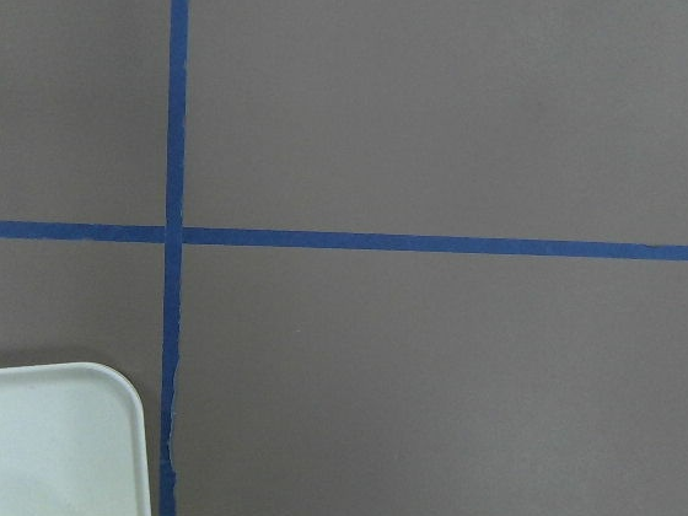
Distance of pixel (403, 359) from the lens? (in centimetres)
36.0

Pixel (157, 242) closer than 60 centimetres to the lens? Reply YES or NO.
YES

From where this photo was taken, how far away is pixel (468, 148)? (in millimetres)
357

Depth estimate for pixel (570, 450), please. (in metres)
0.373

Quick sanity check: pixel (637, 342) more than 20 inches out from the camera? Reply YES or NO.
NO

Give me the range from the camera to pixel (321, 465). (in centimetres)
35.7

